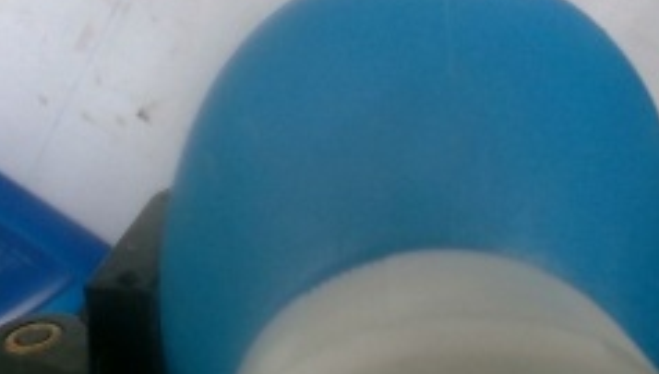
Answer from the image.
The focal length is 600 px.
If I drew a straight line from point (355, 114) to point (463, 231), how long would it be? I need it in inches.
About 0.8 inches
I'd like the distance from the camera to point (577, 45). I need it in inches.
About 3.4 inches
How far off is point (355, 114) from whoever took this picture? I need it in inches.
About 3.2 inches
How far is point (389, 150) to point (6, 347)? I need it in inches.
About 2.3 inches
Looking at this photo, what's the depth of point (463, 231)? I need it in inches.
About 2.9 inches
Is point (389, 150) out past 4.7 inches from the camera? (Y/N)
N
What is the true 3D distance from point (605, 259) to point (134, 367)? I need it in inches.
About 2.7 inches
